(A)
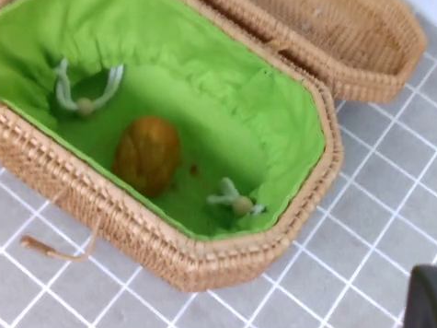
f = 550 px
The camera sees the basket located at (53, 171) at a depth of 39.6 centimeters.
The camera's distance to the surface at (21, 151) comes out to 40.5 centimeters.
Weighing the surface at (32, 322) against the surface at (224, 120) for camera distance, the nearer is the surface at (32, 322).
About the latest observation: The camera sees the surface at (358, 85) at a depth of 50.2 centimeters.
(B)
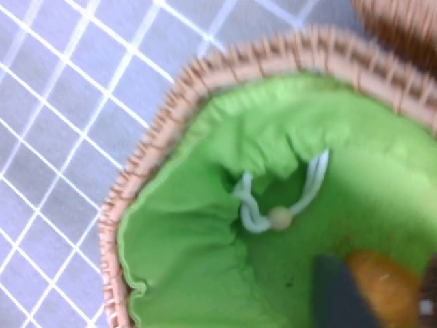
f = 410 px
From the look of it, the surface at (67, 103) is 33.8 centimeters from the camera.
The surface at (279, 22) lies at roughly 28.2 centimeters from the camera.
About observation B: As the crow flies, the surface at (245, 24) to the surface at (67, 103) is 15.7 centimeters.
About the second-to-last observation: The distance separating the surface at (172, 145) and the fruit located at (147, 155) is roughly 2.5 centimeters.
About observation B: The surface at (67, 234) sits 34.9 centimeters from the camera.
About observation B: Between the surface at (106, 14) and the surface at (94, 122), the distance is 8.5 centimeters.
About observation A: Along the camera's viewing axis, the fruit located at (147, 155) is 46.6 centimeters out.
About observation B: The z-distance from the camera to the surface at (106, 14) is 32.3 centimeters.
